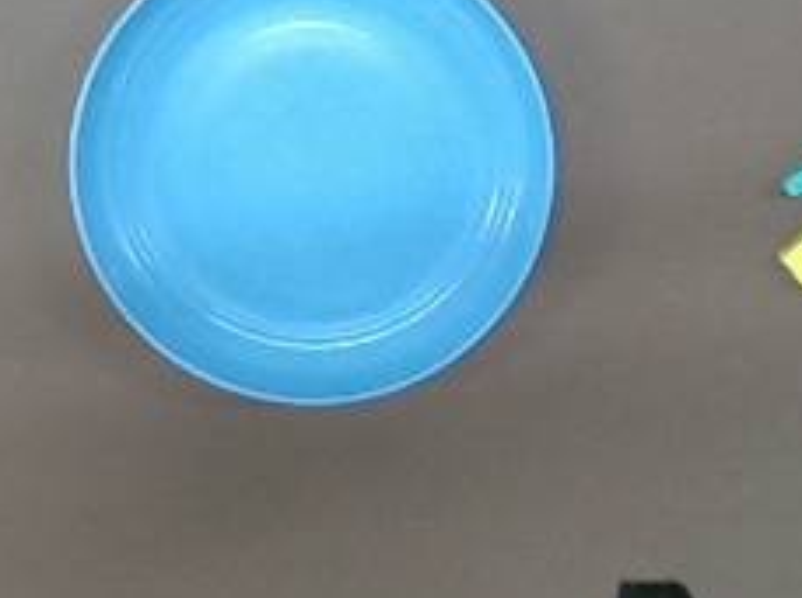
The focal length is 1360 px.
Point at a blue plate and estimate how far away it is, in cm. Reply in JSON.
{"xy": [313, 120], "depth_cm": 56.8}
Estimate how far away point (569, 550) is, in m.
0.592
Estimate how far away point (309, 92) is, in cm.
56.7
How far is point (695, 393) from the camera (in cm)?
58.4
